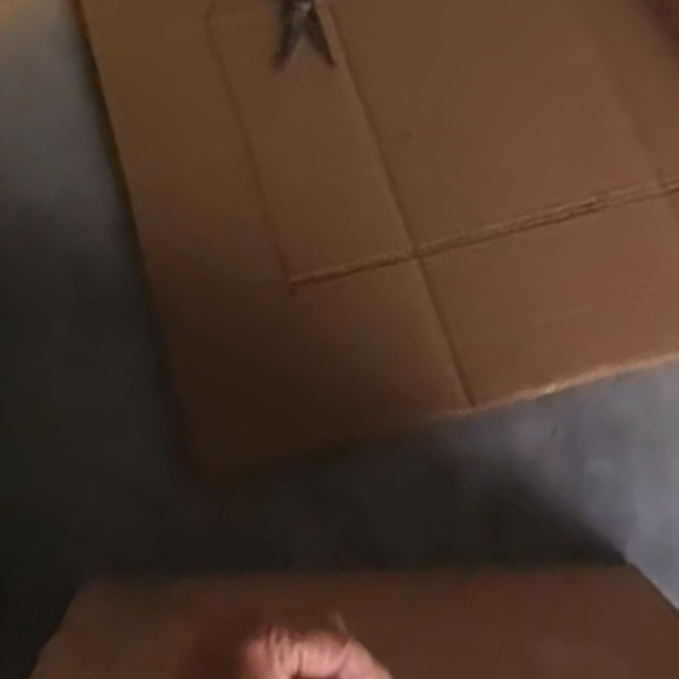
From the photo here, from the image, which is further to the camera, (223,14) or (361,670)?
(223,14)

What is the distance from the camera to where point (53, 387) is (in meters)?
0.705

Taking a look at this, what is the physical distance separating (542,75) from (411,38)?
108 millimetres

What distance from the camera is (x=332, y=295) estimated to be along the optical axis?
0.750 metres

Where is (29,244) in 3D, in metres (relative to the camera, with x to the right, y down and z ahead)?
(-0.227, -0.070, 0.747)

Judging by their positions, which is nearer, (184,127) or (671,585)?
(671,585)

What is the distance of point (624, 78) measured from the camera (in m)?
0.832

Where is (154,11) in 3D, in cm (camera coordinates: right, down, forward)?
(-15.0, -26.4, 84.2)

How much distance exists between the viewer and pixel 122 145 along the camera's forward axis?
797 mm

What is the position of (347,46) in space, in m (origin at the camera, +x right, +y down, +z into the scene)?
(0.006, -0.231, 0.832)

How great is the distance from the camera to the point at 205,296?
0.747m

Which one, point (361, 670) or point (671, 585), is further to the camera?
point (671, 585)

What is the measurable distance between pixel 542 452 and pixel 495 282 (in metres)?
0.128

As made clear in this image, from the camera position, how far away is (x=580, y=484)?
0.706m

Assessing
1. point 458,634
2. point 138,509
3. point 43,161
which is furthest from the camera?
point 43,161

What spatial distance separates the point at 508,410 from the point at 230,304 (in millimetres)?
211

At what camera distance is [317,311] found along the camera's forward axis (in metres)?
0.744

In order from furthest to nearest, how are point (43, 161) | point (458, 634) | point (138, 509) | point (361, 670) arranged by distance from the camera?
point (43, 161) > point (138, 509) > point (458, 634) > point (361, 670)

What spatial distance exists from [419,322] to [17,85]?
0.373 metres

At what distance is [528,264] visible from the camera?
0.756 m

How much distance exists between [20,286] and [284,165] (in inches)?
8.64

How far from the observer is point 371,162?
0.797 m

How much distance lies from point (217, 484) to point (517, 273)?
26.4cm
